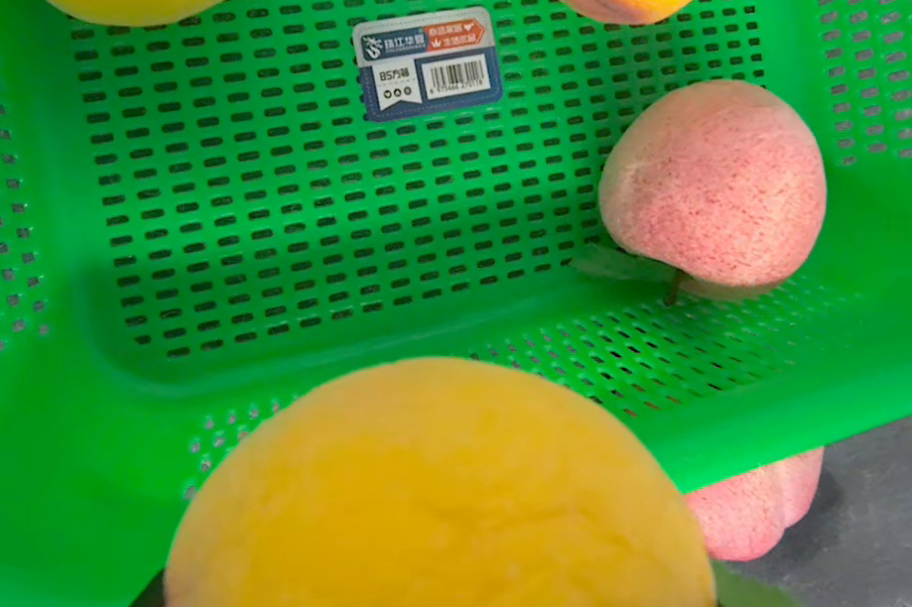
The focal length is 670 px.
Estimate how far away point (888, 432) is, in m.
0.323
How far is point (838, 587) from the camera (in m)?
0.315
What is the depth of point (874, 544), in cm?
32.1
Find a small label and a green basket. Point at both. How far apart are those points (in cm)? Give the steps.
Small label: pixel (425, 57), depth ≈ 25.2 cm
Green basket: pixel (62, 239), depth ≈ 21.7 cm
Difference in the image plane ≈ 13.5 cm
Depth difference = 25.2 − 21.7 = 3.5 cm
Straight-line distance = √(difference in the image plane² + depth difference²) = √(13.5² + 3.5²) = 13.9 cm
